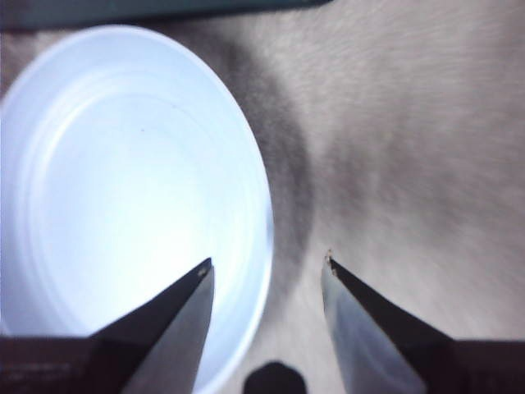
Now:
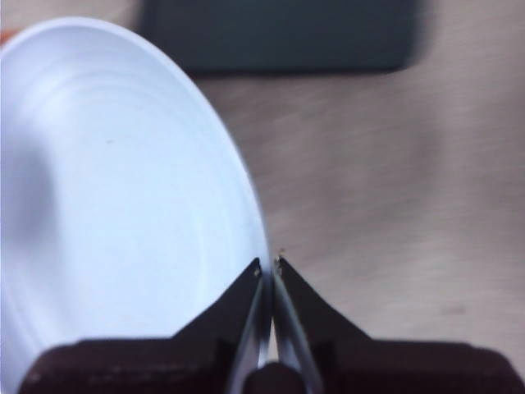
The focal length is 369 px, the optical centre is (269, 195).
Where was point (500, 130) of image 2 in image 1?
[480, 94]
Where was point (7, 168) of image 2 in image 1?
out of view
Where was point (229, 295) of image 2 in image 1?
on the gripper
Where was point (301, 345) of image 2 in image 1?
on the gripper
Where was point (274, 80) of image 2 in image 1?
[153, 31]
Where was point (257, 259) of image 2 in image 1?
on the gripper
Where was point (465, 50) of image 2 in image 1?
out of view
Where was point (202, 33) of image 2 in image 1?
out of view
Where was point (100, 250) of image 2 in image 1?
out of view
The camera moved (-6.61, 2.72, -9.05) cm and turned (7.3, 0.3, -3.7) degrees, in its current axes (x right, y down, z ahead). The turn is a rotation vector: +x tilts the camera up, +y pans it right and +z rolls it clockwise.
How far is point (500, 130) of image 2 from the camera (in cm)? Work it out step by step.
In image 1: (480, 94)
Lens distortion: small
Without the rotation = (480, 94) rotated by (-7.3, -0.3, 3.7) degrees = (477, 157)
Parallax in y = 157 - 130 = 27 px
Pixels from centre = 157 - 195 = -38 px
Depth = (focal length × move down - pixels from centre × move ahead) / parallax = (369 × 2.72 - (-38) × (-9.05)) / 27 = (1003.68 - 343.9) / 27 = 659.78 / 27 = 24.4 cm
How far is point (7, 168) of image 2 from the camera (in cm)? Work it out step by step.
In image 1: out of view, so can't triangulate
Estimated depth ≈ 19.5 cm
